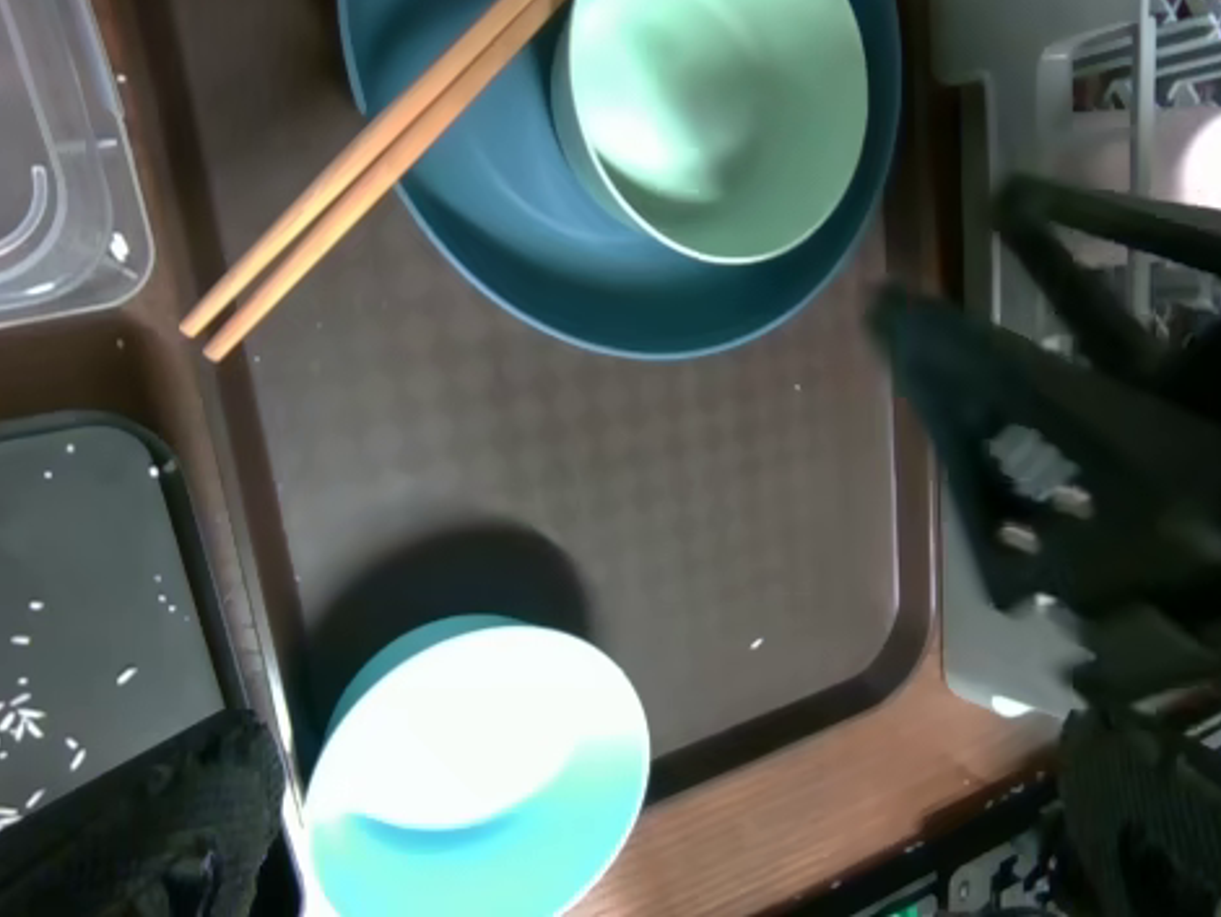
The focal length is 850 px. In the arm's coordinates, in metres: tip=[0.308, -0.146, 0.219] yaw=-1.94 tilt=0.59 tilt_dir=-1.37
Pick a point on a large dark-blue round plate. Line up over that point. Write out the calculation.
Large dark-blue round plate: at (585, 279)
Spot straight below the gripper: (336, 457)
Error right in the image ≈ 0.089 m
Error up in the image ≈ 0.063 m
Image right, in the arm's axes = (cos(yaw), sin(yaw)) = (cos(-1.94), sin(-1.94)) = (-0.361, -0.933)
Image up, in the arm's axes = (-sin(yaw), cos(yaw)) = (0.933, -0.361)
Move = error right · image right + error up · image up = 0.089 · (-0.361, -0.933) + 0.063 · (0.933, -0.361) = (0.027, -0.106) m
New position = tip + move = (0.308, -0.146) + (0.027, -0.106) = (0.335, -0.252) m
Length of the move = √(0.027² + (-0.106)²) = 0.109 m
Already lined up (within 0.02 m)? 0.109 ≥ 0.02, so no
